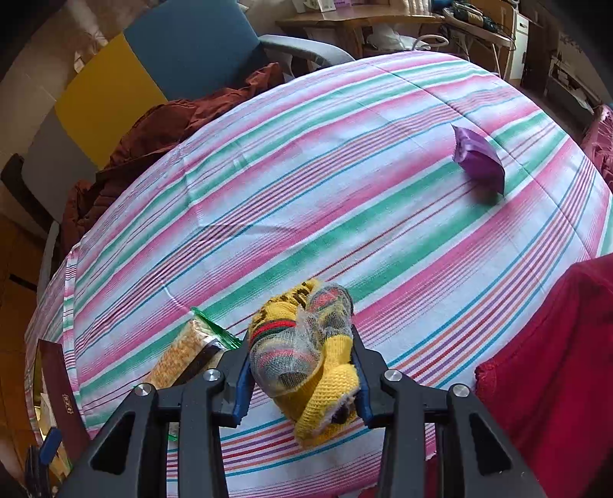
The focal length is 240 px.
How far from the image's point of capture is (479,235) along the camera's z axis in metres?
0.139

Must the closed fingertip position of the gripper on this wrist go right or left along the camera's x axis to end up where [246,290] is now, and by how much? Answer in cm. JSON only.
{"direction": "left", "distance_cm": 4.3}

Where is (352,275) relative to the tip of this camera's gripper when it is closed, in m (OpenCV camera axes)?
(0.034, -0.031, 0.029)

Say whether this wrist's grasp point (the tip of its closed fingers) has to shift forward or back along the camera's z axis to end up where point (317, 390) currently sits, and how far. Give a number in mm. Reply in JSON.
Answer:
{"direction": "back", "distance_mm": 51}

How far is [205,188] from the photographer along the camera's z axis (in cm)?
23.5

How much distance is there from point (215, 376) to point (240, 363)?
0.52 inches

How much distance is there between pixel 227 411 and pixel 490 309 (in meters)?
0.163

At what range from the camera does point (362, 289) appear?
6.01 inches

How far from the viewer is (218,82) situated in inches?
22.62

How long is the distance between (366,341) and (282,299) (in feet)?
0.223

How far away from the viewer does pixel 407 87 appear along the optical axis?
22.0 cm

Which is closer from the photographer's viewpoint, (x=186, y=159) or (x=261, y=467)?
(x=261, y=467)

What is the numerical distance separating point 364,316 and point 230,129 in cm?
28.3

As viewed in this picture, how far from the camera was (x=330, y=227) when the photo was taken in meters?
0.176

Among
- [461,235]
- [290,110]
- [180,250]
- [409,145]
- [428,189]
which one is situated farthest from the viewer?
[290,110]

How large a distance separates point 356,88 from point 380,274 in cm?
25.7

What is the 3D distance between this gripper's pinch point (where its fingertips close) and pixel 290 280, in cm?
4.9

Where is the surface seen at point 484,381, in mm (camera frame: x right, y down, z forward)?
(106, 66, 93)

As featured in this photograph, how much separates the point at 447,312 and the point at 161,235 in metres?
0.280

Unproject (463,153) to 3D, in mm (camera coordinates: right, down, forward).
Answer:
(130, -91, 139)

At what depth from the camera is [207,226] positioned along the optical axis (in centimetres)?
21.3

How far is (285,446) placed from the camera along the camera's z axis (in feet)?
0.407

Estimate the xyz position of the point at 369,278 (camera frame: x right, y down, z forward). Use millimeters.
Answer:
(46, 8, 154)

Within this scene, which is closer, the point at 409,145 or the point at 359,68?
the point at 409,145

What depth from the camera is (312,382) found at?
8.1 cm

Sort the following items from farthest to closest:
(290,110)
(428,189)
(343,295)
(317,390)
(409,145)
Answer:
(290,110)
(409,145)
(428,189)
(343,295)
(317,390)

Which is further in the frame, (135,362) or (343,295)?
(135,362)
